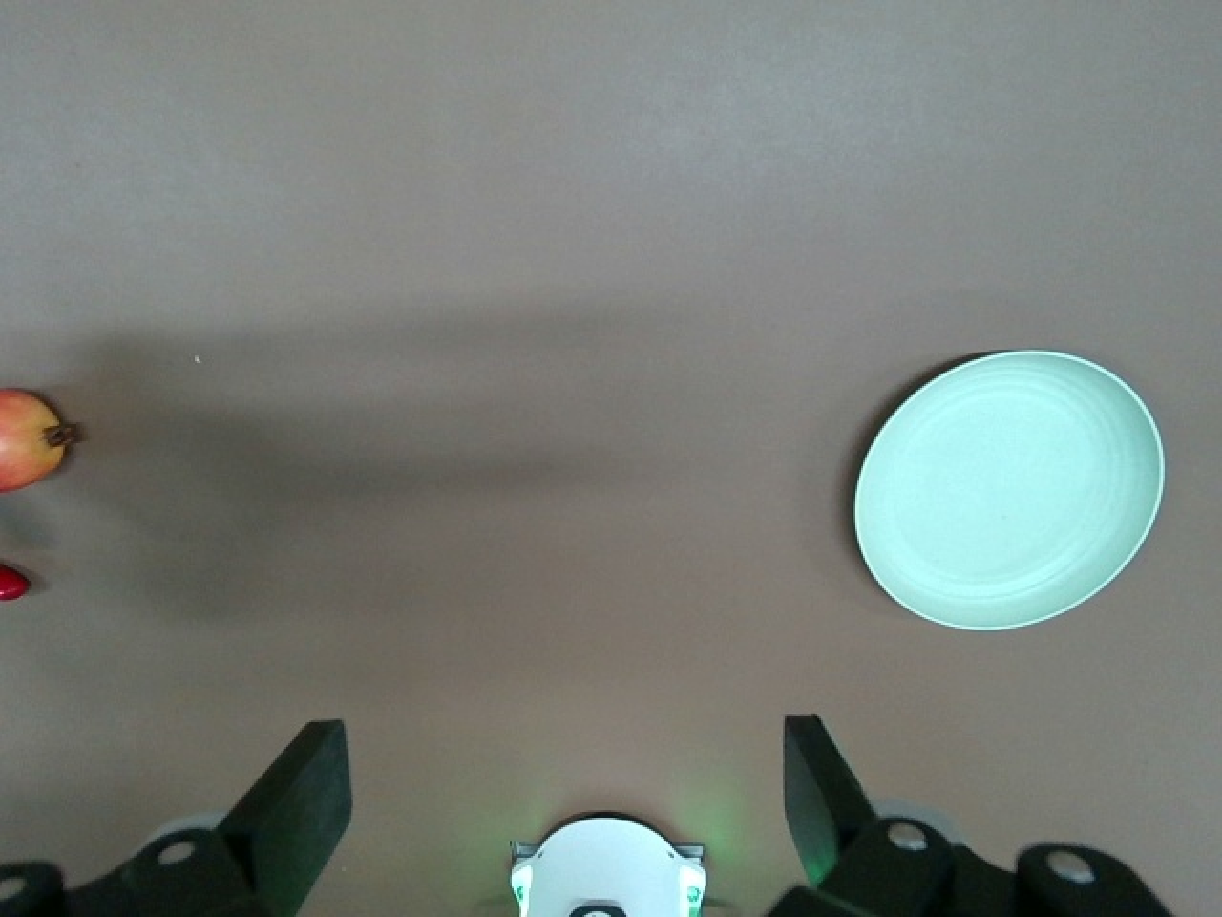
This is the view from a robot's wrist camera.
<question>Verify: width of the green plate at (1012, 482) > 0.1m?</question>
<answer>Yes</answer>
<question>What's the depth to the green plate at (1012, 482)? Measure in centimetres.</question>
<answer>Roughly 56.2cm</answer>
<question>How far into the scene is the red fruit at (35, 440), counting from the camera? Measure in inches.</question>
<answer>Roughly 21.6in</answer>
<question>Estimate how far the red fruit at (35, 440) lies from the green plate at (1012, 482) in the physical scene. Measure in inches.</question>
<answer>Roughly 29.1in</answer>
